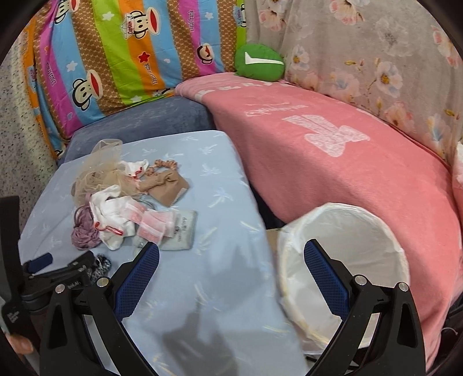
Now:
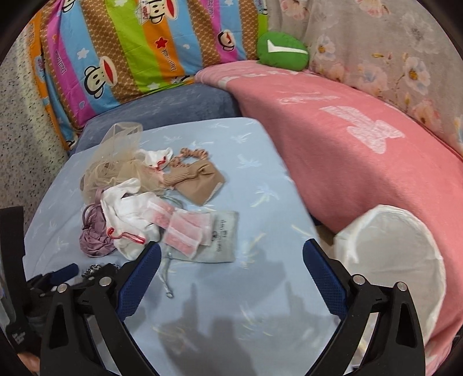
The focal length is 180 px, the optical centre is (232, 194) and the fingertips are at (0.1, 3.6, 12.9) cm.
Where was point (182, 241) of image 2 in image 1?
[150, 233]
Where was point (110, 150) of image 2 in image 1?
[96, 161]
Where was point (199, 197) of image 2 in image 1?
[166, 199]
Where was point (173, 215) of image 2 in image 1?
[144, 213]
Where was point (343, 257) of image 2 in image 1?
[283, 247]
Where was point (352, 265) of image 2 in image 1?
[294, 255]
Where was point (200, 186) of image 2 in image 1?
[167, 191]
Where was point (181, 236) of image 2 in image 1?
[150, 229]
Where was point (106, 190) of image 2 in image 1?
[93, 194]
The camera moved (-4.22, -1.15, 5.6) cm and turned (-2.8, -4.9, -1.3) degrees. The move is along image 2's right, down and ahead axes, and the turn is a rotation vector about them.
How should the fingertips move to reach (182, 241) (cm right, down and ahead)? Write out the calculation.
Same point in image 1: (150, 233)
Lens distortion: too large to triangulate
Depth by eye: about 19.7 cm
Right of the camera: about -5.9 cm
Down from the camera: about 5.4 cm
Offset = (right, down, depth) - fingertips = (-5.9, 5.4, 19.7) - (0.1, 3.6, 12.9) = (-6.0, 1.8, 6.8) cm
Between the fingers? no
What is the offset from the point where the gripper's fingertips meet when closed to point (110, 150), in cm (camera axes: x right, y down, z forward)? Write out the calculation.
Same point in image 1: (96, 161)
Lens distortion: too large to triangulate
Depth by eye: about 22.8 cm
Right of the camera: about -19.3 cm
Down from the camera: about -6.9 cm
Offset = (right, down, depth) - fingertips = (-19.3, -6.9, 22.8) - (0.1, 3.6, 12.9) = (-19.4, -10.5, 9.9) cm
Between the fingers? no
